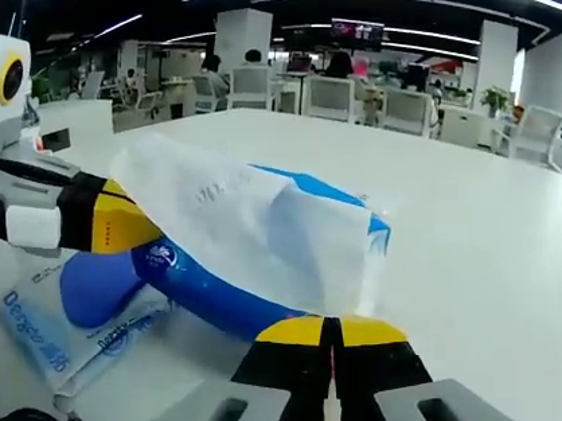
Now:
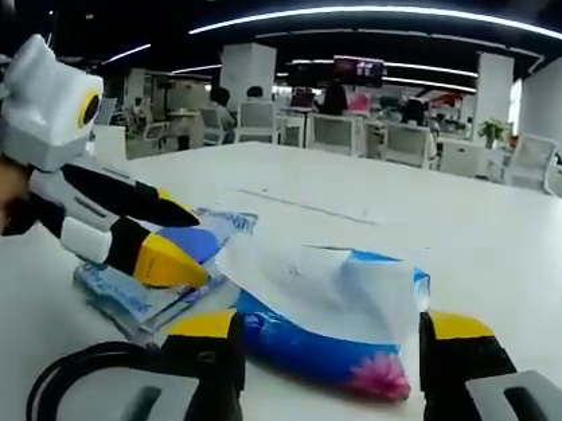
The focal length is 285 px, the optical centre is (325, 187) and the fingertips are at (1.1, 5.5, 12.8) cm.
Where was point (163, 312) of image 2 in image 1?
[83, 371]
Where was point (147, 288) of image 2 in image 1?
[72, 328]
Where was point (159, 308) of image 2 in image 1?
[78, 364]
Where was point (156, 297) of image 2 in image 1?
[77, 347]
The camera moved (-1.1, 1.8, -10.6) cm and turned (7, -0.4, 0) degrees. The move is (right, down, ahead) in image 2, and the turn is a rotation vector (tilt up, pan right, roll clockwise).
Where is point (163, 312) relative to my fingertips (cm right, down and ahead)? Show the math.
Same point in image 1: (83, 371)
Lens distortion: too large to triangulate
Estimated depth ≈ 18.9 cm
Right of the camera ≈ -13.3 cm
Down from the camera ≈ 10.3 cm
Offset = (right, down, depth) - fingertips = (-13.3, 10.3, 18.9) - (1.1, 5.5, 12.8) = (-14.4, 4.8, 6.1) cm
Is that point where the fingertips would close? no
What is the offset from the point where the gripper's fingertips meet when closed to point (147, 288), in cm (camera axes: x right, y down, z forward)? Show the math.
Same point in image 1: (72, 328)
Lens distortion: too large to triangulate
Estimated depth ≈ 20.7 cm
Right of the camera ≈ -16.0 cm
Down from the camera ≈ 9.1 cm
Offset = (right, down, depth) - fingertips = (-16.0, 9.1, 20.7) - (1.1, 5.5, 12.8) = (-17.1, 3.6, 7.9) cm
Is that point where the fingertips would close? no
